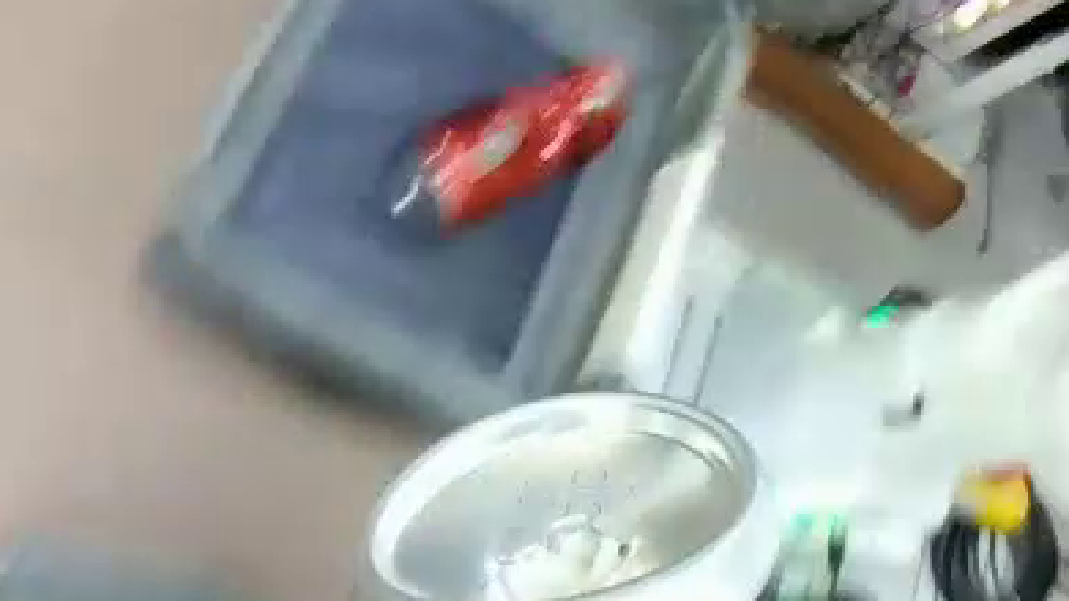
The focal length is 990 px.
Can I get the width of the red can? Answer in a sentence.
It measures about 6 centimetres.
